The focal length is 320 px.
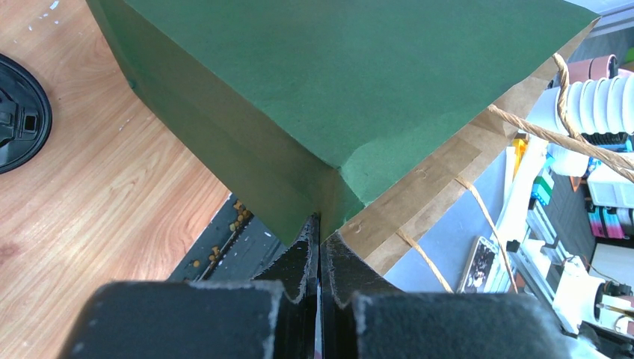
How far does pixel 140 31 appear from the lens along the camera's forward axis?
163 mm

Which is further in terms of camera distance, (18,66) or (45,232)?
(45,232)

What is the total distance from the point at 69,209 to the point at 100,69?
122 mm

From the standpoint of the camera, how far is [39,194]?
256 millimetres

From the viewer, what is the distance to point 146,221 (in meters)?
0.300

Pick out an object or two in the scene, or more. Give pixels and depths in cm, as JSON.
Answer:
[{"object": "loose black lid", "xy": [19, 105], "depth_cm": 23.8}]

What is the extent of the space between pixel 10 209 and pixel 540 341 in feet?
1.115

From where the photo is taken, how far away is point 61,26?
0.259m

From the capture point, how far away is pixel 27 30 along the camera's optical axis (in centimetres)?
24.7

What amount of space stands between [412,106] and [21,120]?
0.283 metres

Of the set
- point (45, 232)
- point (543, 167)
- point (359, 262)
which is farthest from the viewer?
point (543, 167)

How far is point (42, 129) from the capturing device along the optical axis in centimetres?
24.0

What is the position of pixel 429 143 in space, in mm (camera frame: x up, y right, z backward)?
(15, 41, -124)

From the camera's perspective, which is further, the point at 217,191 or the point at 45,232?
the point at 217,191

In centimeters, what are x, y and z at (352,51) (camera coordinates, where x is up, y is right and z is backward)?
(5.7, 1.3, -14.0)

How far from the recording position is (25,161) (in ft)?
0.758

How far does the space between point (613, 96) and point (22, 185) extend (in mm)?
724

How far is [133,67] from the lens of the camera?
0.750 ft
